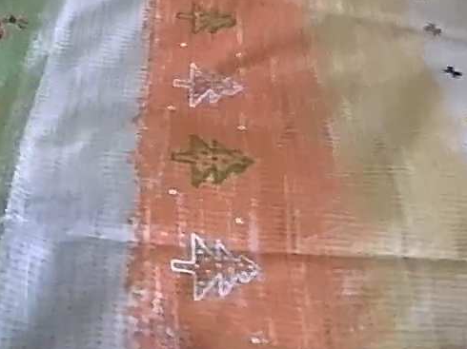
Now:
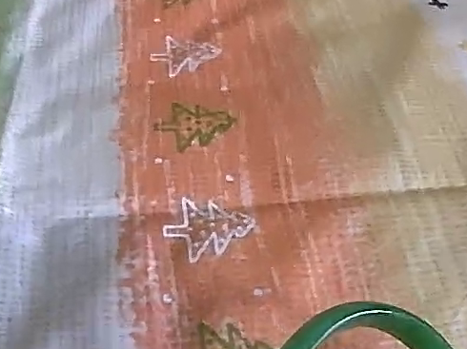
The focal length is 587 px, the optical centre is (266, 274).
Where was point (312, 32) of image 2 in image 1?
[330, 83]
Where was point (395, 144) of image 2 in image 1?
[397, 209]
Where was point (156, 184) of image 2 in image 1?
[168, 214]
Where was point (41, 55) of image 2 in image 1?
[66, 60]
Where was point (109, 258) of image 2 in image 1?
[117, 284]
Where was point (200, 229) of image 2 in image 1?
[206, 268]
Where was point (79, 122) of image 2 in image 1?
[98, 137]
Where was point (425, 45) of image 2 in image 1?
[436, 113]
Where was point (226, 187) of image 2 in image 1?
[234, 229]
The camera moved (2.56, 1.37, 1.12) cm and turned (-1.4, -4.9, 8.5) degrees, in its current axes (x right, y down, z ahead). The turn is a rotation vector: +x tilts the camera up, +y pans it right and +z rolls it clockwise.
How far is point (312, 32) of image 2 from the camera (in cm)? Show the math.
Same point in image 1: (330, 83)
Lens distortion: too large to triangulate
Depth ≈ 35.7 cm
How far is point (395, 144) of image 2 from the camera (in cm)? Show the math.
Same point in image 1: (397, 209)
Lens distortion: too large to triangulate
Depth ≈ 30.7 cm
